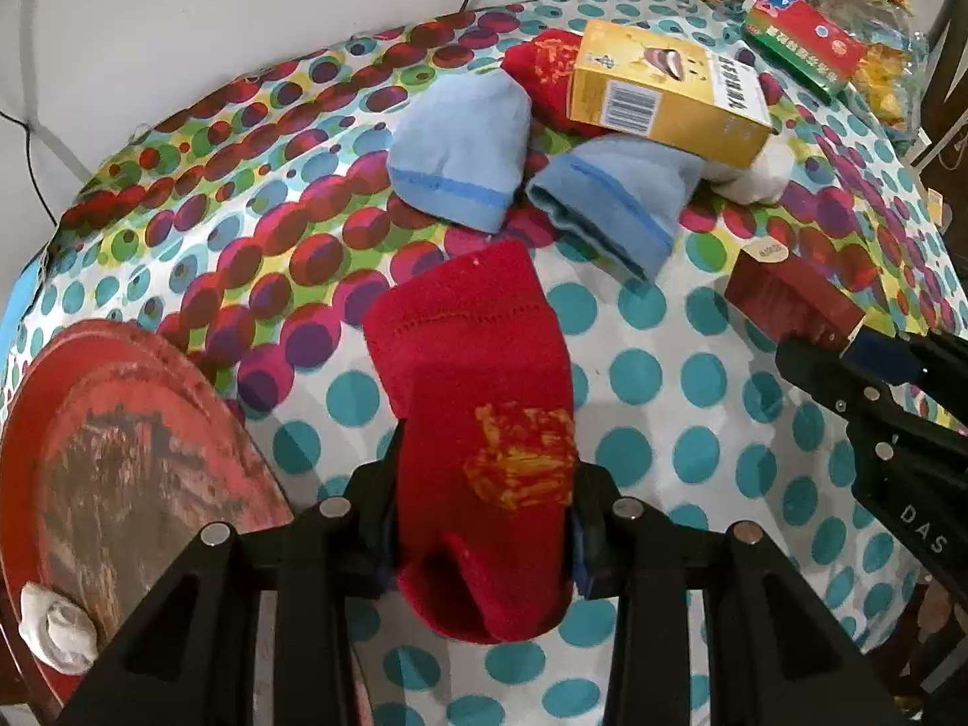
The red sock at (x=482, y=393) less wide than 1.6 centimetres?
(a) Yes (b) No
(b) No
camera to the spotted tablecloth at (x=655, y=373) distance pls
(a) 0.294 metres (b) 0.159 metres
(b) 0.159 metres
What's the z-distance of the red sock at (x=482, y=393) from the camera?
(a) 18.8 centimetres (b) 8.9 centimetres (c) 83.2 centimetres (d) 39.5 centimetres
(b) 8.9 centimetres
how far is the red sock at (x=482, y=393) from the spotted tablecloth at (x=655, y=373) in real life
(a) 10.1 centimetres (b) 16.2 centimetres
(a) 10.1 centimetres
